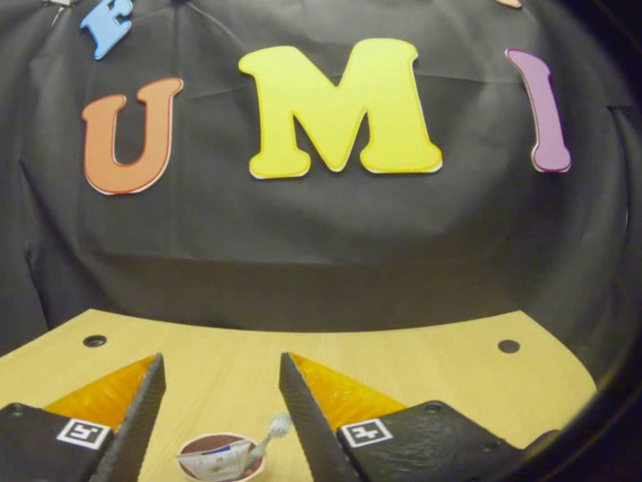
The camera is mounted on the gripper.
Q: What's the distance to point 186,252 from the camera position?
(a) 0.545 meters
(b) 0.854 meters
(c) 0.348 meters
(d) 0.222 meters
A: (a) 0.545 meters
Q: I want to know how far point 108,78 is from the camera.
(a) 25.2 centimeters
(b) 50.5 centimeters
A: (b) 50.5 centimeters
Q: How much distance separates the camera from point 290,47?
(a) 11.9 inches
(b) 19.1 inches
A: (b) 19.1 inches
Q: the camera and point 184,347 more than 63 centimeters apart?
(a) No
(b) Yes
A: (a) No
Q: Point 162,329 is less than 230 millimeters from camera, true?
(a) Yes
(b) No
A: (b) No
